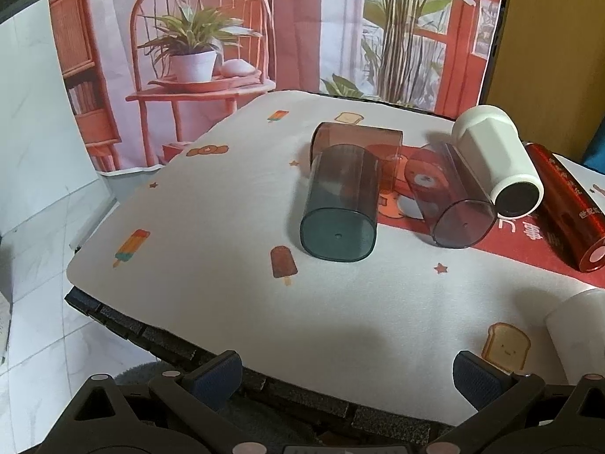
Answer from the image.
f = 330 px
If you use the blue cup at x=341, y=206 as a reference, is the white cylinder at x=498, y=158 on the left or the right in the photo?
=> right
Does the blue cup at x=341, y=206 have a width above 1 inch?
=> yes
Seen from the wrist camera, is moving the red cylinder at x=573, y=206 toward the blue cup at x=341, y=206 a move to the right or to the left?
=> left
